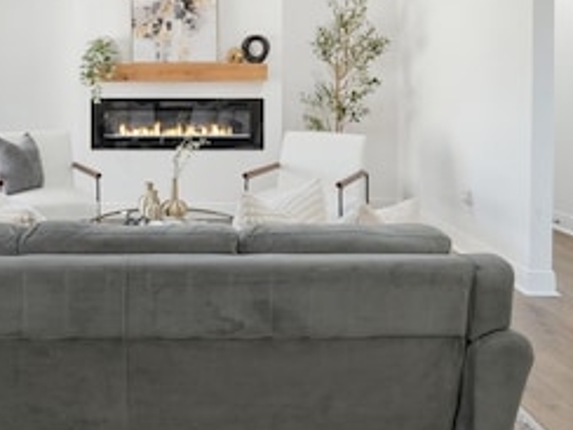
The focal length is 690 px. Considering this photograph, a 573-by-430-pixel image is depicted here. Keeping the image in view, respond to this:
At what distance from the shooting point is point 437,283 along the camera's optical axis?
74.1 inches

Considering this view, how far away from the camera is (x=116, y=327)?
178 cm

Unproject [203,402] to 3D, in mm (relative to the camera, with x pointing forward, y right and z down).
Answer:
(1900, -234, 490)

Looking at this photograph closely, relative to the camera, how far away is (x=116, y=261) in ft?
5.81

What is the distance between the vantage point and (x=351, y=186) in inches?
197

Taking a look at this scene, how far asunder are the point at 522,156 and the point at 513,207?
13.8 inches

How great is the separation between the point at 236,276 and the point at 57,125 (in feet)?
15.8

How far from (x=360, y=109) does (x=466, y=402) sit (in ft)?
15.3

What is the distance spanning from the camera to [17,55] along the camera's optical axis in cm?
595

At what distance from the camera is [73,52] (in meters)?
5.92

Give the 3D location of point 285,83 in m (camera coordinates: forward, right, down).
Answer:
(6.37, -0.03, -1.24)

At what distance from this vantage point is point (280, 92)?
20.1ft

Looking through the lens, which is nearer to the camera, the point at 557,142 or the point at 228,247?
the point at 228,247

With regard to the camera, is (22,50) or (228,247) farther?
(22,50)

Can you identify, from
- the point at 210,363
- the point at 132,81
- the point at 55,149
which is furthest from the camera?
the point at 132,81

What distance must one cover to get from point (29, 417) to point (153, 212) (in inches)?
76.9

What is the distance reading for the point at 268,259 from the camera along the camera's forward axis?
72.9 inches

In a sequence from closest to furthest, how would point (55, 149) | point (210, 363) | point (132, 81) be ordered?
point (210, 363) < point (55, 149) < point (132, 81)

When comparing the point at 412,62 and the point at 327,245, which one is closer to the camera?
the point at 327,245

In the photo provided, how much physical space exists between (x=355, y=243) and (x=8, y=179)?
3146mm

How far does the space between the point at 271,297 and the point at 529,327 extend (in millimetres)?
2429

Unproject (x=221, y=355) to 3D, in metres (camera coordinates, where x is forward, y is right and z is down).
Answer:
(1.87, -0.18, 0.36)

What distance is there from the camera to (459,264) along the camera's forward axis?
74.7 inches
